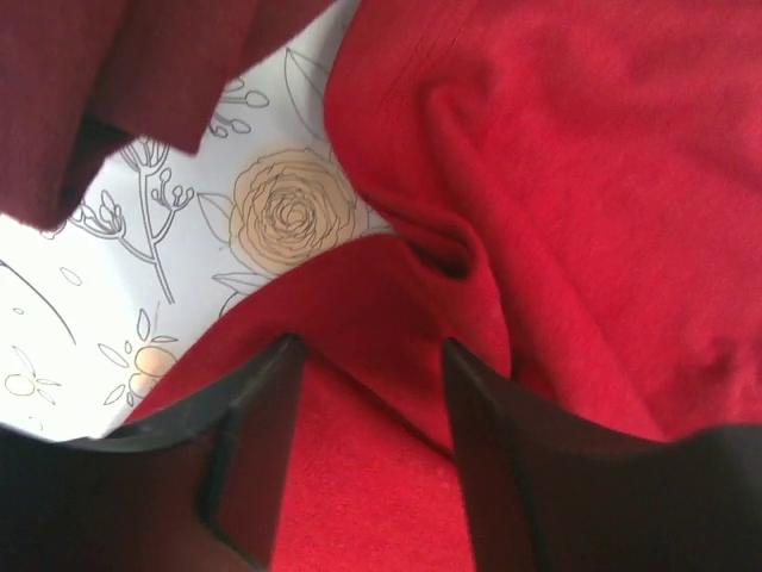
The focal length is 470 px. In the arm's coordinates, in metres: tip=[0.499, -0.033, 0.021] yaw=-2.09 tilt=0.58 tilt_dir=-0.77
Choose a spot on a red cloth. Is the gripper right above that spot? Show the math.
Red cloth: pixel (99, 74)
Where the gripper would land: (367, 346)
Gap right in the picture: about -0.046 m
Gap up in the picture: about 0.072 m
Picture right, in the arm's axes = (cos(yaw), sin(yaw)) = (cos(-2.09), sin(-2.09)) = (-0.496, -0.868)
Picture up, in the arm's axes = (-sin(yaw), cos(yaw)) = (0.868, -0.496)
Move = gap right * picture right + gap up * picture up = -0.046 * (-0.496, -0.868) + 0.072 * (0.868, -0.496) = (0.085, 0.004) m
New position = tip + move = (0.499, -0.033) + (0.085, 0.004) = (0.584, -0.029) m
Length of the move = sqrt(0.085^2 + 0.004^2) = 0.085 m
Lined up (within 0.02 m)? 0.085 >= 0.02, so no
